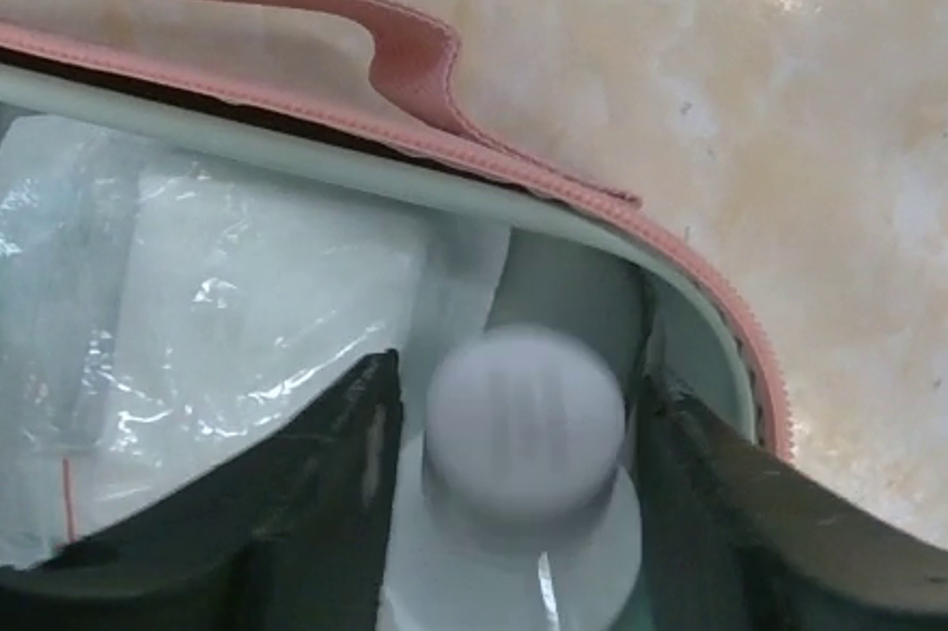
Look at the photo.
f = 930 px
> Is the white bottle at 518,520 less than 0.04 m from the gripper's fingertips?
yes
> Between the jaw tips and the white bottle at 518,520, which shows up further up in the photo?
the jaw tips
